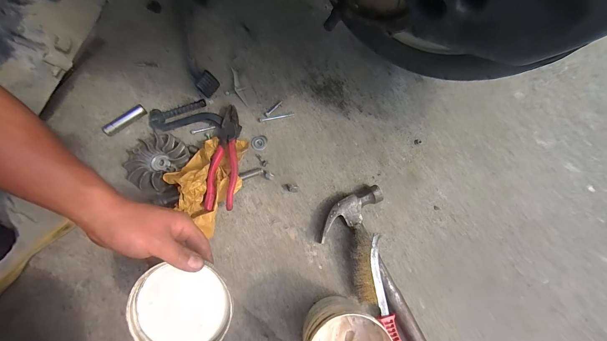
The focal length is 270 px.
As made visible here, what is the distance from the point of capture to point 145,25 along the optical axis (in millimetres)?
561

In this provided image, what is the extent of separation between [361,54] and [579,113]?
0.483 metres

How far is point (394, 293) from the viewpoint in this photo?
45.5cm

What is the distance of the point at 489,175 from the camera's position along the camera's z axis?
543 mm

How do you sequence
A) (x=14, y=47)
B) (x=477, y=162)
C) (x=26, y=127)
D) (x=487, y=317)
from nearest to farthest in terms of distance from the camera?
(x=26, y=127)
(x=14, y=47)
(x=487, y=317)
(x=477, y=162)

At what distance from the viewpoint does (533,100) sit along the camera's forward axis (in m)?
0.580

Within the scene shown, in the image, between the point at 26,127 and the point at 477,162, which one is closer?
the point at 26,127

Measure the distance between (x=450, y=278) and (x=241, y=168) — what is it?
0.435 metres

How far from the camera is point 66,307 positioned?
437 millimetres

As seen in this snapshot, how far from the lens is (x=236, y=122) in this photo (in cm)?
50.6

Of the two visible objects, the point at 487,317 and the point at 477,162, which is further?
the point at 477,162

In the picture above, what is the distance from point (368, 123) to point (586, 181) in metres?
0.454

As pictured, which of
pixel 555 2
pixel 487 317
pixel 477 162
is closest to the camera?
pixel 555 2

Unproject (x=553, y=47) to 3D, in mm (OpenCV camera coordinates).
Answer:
(192, -95, 208)

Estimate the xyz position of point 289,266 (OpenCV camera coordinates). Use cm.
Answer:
(-2.5, 16.9, 47.6)

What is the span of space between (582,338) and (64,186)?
802 mm

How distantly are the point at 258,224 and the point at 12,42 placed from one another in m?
0.418

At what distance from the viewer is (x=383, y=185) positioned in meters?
0.529

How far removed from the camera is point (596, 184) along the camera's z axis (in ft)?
1.787

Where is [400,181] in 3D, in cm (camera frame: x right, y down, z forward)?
(19.0, 2.3, 53.1)

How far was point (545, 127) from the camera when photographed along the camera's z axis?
0.566 metres

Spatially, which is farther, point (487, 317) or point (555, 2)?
point (487, 317)

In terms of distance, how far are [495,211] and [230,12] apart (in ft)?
2.185
